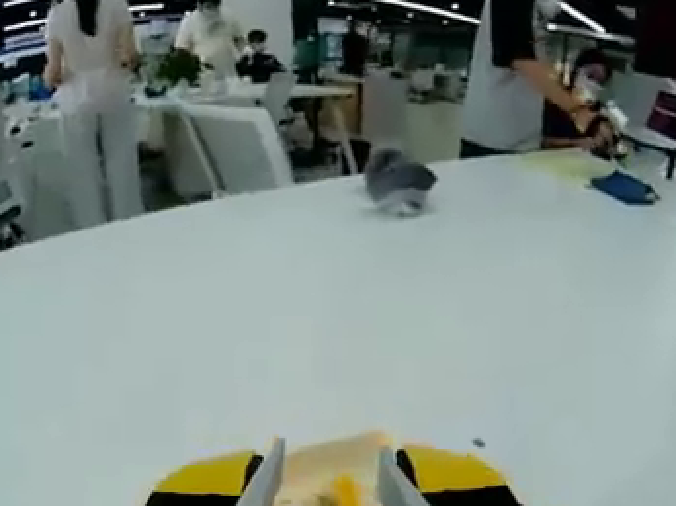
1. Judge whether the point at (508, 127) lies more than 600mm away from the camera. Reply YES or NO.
YES.
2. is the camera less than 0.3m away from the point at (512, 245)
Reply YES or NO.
NO.
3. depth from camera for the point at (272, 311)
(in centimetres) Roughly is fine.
42cm.
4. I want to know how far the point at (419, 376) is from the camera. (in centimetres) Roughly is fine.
35cm.
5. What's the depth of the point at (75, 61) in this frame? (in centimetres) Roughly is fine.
140cm.
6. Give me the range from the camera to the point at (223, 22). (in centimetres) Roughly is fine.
300cm.
